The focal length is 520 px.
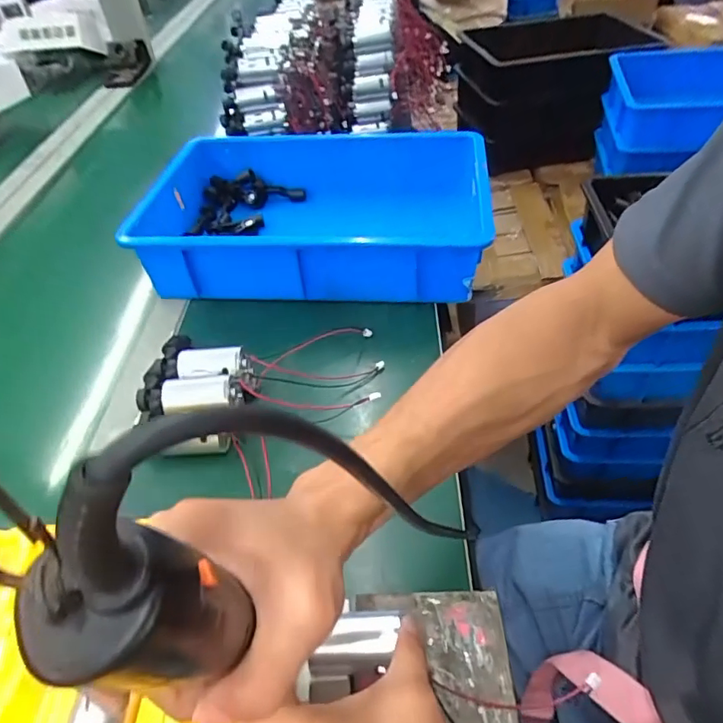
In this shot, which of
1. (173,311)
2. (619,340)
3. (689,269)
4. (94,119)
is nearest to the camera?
(689,269)

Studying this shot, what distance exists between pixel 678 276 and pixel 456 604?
9.87 inches

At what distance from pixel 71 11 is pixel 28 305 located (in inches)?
31.47

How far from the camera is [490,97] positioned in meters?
1.25

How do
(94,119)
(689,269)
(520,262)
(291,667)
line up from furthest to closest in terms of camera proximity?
1. (94,119)
2. (520,262)
3. (689,269)
4. (291,667)

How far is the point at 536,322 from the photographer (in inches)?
12.22

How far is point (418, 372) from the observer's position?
541 mm

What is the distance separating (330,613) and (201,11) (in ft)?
6.92

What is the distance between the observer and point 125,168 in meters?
1.35

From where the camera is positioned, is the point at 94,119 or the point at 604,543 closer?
the point at 604,543

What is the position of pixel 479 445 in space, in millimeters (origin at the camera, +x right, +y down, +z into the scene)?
(67, 47, 296)

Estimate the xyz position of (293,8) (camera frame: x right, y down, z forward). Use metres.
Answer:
(-0.147, -0.760, 1.130)

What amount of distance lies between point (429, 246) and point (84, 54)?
3.972ft

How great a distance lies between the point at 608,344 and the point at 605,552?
0.893 feet

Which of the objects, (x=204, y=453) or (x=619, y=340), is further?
(x=204, y=453)

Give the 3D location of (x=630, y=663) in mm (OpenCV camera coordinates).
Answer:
(207, 232, 403)

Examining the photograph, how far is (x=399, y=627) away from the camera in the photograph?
0.33 metres

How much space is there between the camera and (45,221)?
916 millimetres

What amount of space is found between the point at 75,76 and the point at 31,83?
4.11 inches

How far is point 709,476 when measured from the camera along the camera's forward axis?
0.975 ft

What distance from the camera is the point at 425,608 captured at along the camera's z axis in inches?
14.19

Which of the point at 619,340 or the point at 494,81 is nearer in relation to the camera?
the point at 619,340

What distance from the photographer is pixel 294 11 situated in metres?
1.14
